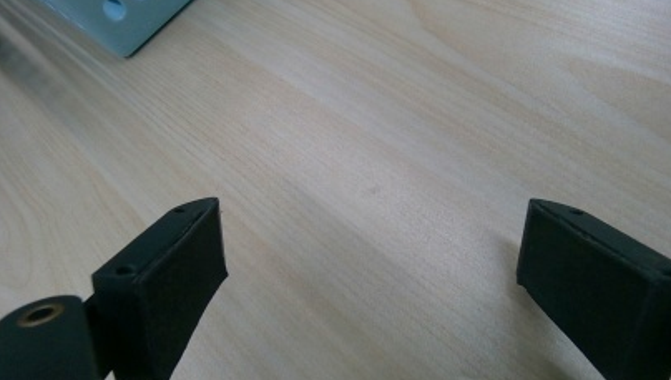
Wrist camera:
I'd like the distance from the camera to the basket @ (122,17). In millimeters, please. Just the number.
167
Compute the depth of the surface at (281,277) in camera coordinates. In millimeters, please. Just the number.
121
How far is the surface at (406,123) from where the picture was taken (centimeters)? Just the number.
13.5
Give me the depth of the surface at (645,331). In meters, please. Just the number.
0.061
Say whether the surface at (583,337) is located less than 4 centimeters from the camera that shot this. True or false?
False
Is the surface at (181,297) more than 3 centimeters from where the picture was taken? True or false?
True
